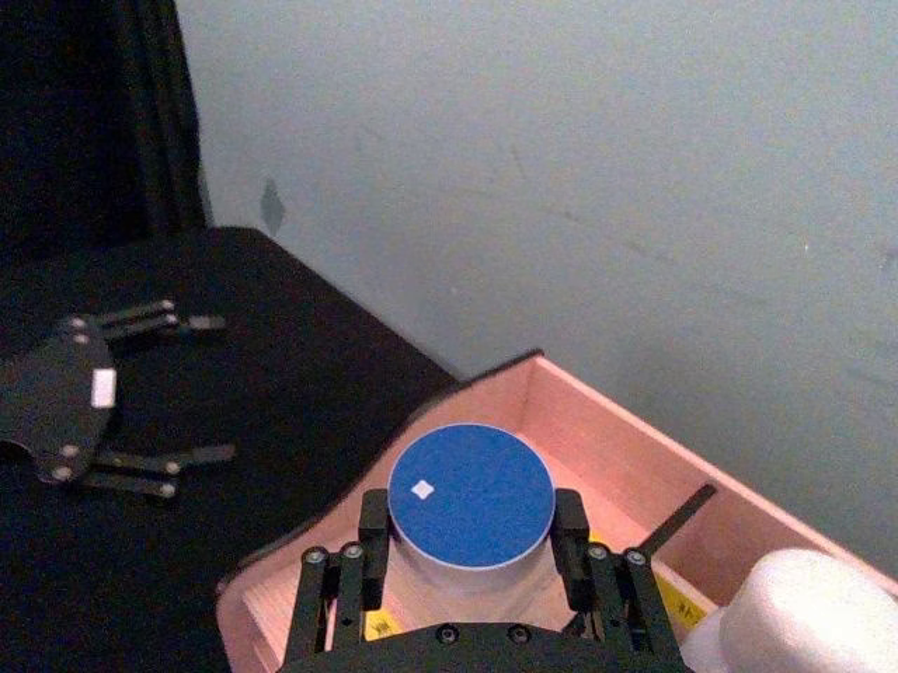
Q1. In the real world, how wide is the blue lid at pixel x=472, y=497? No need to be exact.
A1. about 5 cm

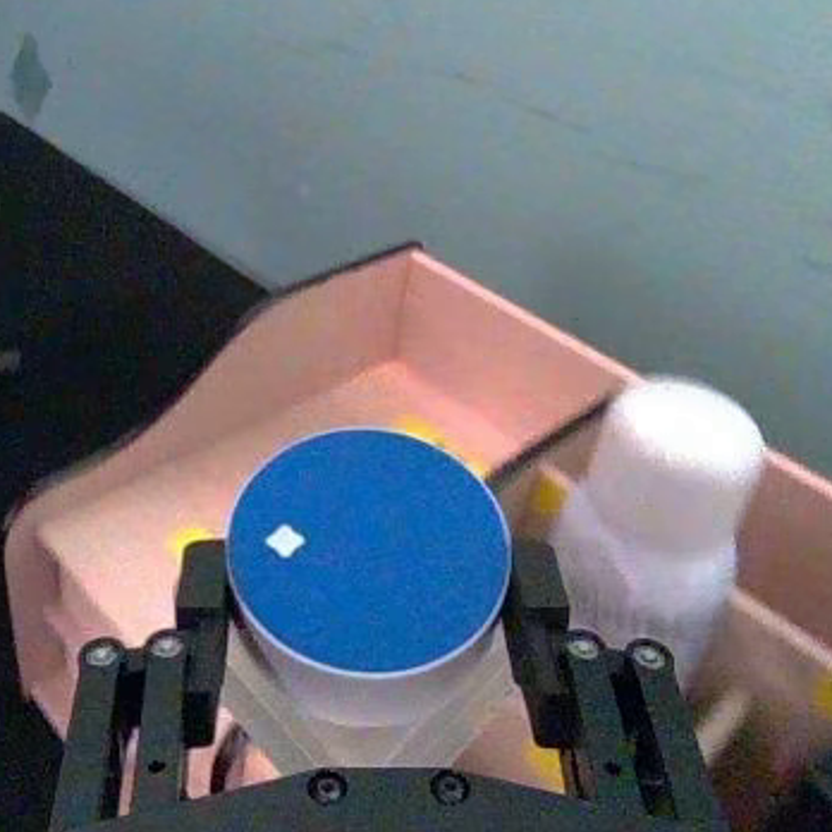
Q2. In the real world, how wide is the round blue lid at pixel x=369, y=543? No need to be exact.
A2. about 4 cm

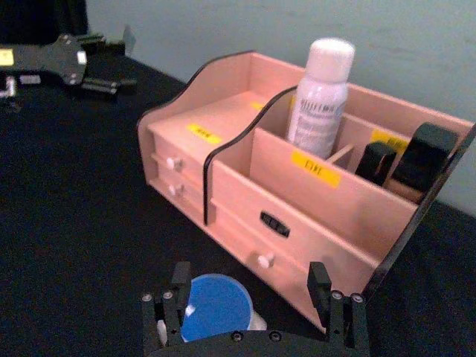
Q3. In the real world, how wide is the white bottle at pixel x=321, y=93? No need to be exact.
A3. about 4 cm

